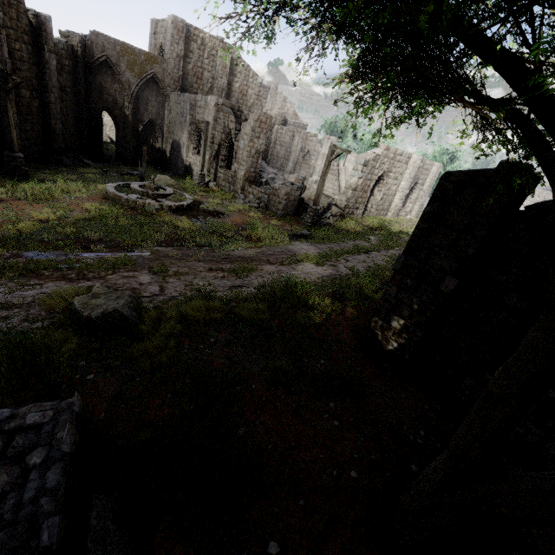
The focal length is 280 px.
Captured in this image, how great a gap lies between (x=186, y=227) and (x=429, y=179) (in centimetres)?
2663

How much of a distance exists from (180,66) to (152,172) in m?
12.8

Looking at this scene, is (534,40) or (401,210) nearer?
(534,40)

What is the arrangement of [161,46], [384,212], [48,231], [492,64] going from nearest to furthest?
1. [492,64]
2. [48,231]
3. [384,212]
4. [161,46]

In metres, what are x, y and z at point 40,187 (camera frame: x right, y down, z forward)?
(-10.14, -3.84, 11.87)

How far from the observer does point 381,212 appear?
26.2 metres

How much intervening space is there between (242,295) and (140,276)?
3036 mm

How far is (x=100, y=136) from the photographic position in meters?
25.5

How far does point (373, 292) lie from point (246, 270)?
475 centimetres

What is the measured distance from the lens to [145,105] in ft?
89.0

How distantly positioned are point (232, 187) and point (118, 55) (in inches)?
635

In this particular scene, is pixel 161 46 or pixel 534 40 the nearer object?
pixel 534 40

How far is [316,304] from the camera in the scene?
28.8ft

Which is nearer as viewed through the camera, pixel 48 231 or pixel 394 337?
pixel 394 337

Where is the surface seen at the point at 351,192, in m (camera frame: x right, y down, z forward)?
(5.81, -6.69, 21.73)

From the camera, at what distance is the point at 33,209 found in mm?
10742

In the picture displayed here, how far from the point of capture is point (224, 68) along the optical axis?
97.5 feet

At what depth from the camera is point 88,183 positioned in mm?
15211

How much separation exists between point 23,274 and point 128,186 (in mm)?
9761

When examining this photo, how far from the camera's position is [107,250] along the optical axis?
9.10 meters

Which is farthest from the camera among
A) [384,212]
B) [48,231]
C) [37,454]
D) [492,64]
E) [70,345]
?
[384,212]

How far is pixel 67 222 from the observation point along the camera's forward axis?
1002 cm

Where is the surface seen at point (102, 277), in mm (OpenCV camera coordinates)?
(-4821, 12, 7656)
